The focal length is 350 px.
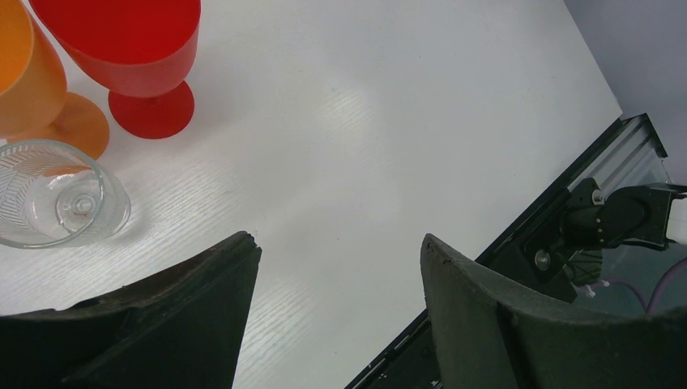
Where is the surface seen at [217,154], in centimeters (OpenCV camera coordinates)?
(-13.5, -4.5, 36.0)

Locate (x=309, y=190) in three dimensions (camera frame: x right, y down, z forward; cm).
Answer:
(-4.3, -1.0, 39.3)

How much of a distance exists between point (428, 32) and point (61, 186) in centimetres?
45.8

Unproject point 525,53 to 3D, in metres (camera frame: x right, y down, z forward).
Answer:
(0.280, -0.229, 0.552)

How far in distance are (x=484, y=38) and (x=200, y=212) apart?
0.47m

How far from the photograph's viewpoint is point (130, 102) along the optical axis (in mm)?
332

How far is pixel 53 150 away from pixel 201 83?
0.17 metres

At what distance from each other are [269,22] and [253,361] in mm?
367

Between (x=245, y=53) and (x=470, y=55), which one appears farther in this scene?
(x=470, y=55)

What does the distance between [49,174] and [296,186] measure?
212 millimetres

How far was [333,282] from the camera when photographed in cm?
39.1

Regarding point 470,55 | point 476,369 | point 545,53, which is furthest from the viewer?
point 545,53

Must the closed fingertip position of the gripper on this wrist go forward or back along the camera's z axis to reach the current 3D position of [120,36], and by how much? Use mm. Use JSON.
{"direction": "forward", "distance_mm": 43}

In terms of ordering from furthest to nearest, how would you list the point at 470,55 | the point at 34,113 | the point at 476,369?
the point at 470,55 > the point at 34,113 > the point at 476,369

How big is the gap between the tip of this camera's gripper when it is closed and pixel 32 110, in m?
0.19

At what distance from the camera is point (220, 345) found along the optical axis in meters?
0.11

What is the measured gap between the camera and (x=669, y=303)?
2.013 feet

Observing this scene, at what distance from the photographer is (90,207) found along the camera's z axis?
0.964 ft

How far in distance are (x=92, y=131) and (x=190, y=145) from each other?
0.273ft

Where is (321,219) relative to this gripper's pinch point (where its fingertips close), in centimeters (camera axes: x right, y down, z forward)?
(-2.6, 0.7, 24.5)

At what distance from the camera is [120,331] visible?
63 millimetres

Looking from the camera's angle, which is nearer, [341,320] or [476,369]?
[476,369]

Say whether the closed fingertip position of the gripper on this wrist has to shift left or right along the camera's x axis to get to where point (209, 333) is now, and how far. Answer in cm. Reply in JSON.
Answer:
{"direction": "left", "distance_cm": 3.5}

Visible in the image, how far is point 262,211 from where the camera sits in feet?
1.22

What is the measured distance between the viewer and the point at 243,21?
38.7 cm

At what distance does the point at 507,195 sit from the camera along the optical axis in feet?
1.65

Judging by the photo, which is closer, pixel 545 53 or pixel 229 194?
pixel 229 194
